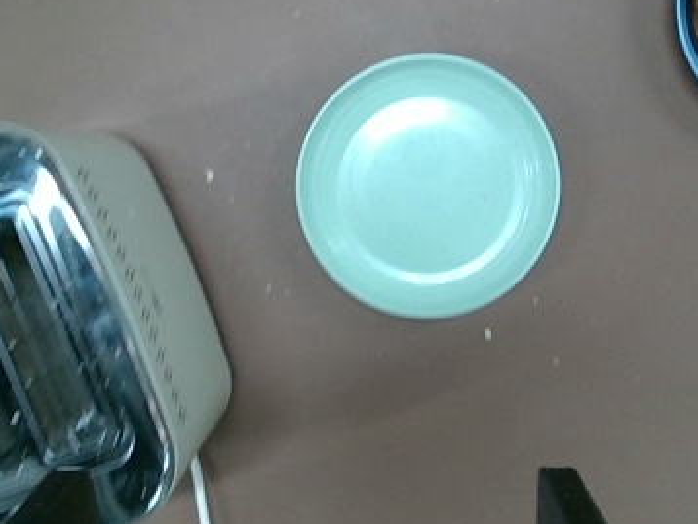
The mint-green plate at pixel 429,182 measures 0.198 m across.
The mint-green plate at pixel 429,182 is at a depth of 0.590 m.
